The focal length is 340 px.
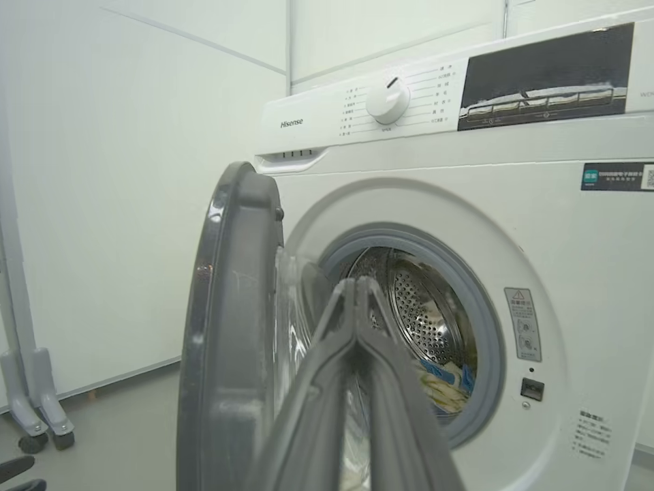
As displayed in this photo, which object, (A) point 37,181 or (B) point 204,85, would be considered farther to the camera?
(B) point 204,85

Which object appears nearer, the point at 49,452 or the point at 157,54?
the point at 49,452

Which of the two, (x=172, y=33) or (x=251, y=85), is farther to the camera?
(x=251, y=85)

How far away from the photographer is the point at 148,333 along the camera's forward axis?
122.4 cm

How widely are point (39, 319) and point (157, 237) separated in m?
0.383

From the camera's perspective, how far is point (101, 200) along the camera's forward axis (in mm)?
1055

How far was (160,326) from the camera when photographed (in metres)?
1.250

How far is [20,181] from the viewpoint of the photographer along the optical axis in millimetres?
915

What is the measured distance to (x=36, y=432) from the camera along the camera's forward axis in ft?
3.001

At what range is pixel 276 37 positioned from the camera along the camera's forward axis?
123.3 cm

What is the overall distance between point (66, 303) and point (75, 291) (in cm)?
3.9

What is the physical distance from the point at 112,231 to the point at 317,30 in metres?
0.904

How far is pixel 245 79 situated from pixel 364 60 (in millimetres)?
579

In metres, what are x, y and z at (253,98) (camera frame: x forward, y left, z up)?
(1.386, 0.293, 0.591)

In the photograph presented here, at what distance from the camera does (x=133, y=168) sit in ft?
3.632

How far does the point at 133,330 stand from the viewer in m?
1.182

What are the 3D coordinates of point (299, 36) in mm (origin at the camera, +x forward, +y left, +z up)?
(1153, 94, 712)

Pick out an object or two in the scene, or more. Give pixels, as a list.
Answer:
- steel drum (429,301)
